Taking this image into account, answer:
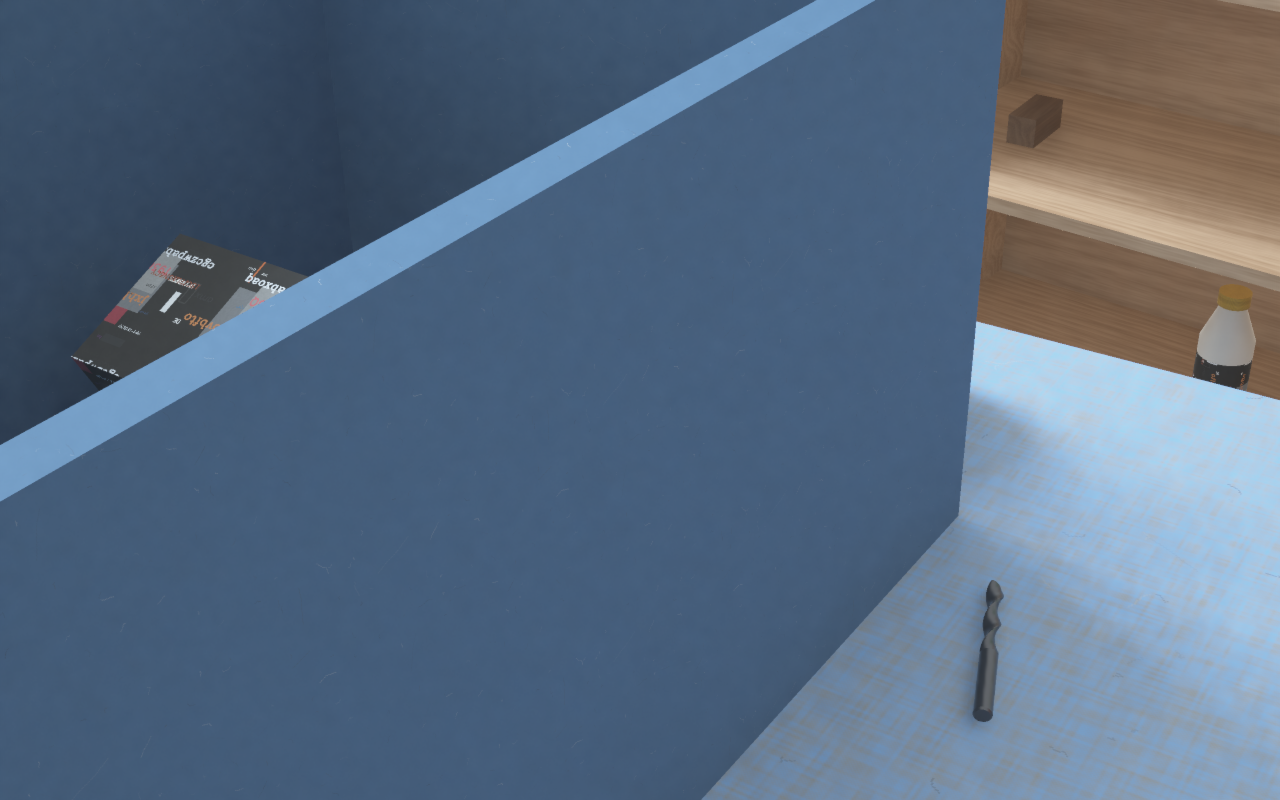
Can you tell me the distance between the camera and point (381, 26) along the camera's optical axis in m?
0.67

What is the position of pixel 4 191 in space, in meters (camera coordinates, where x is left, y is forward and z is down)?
(0.219, 0.579, -0.072)

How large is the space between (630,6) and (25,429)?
0.27m

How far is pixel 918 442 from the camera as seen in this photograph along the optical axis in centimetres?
56.8

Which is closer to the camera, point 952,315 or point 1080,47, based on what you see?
point 952,315

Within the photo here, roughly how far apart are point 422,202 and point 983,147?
0.833 feet

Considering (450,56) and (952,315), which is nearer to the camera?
(952,315)

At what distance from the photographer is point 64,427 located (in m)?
0.27

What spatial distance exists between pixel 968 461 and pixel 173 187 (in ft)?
1.06

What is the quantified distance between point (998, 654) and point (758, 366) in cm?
15.9

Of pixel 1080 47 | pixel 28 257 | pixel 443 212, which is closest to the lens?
pixel 443 212

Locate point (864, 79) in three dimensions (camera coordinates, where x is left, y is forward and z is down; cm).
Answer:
(-6.1, 45.6, -8.7)

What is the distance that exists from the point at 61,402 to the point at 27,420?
0.050ft

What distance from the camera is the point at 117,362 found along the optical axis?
21.96 inches

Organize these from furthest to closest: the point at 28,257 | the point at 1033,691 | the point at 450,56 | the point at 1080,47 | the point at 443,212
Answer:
1. the point at 1080,47
2. the point at 450,56
3. the point at 28,257
4. the point at 1033,691
5. the point at 443,212

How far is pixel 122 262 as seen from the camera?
0.63 meters

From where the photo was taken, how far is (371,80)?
0.68 m

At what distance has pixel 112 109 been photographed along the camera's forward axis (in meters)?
0.61

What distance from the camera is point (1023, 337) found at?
2.421 feet

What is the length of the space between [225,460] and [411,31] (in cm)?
39.7

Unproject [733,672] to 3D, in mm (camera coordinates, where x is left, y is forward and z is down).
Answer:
(-28, 495, 80)

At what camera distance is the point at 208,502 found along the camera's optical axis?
0.955 feet
